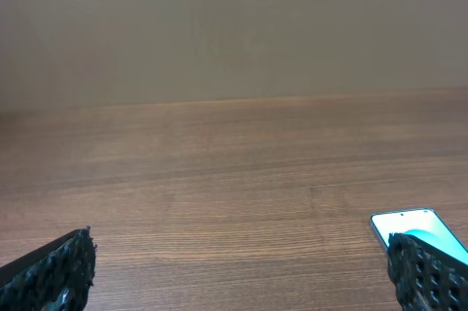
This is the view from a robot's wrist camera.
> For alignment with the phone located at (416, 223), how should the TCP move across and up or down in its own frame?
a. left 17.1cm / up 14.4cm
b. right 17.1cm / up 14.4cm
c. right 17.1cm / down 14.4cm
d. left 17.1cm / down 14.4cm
c.
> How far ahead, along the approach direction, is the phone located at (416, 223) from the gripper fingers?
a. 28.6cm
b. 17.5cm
b.
